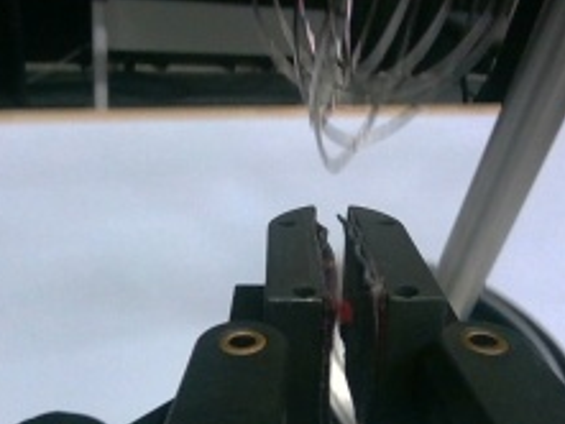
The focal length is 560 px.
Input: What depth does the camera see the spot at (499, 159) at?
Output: 18.4 centimetres.
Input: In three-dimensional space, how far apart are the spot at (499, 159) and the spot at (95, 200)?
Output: 20.4 centimetres.
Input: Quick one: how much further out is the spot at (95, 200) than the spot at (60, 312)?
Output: 7.1 centimetres.
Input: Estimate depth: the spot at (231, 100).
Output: 195.4 centimetres.
